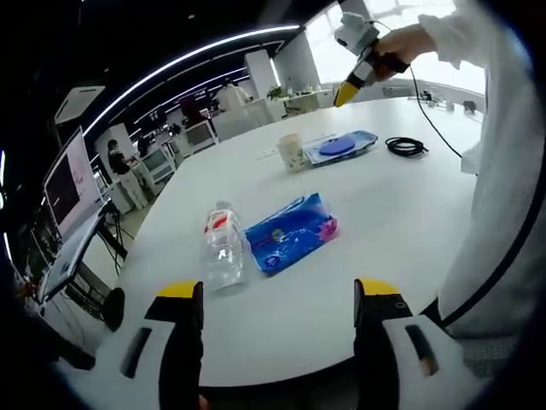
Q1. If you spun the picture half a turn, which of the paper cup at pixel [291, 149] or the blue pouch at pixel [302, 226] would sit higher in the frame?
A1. the blue pouch

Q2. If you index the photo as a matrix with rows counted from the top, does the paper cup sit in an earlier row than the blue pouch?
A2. yes

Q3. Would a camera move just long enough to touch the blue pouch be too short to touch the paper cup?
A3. yes

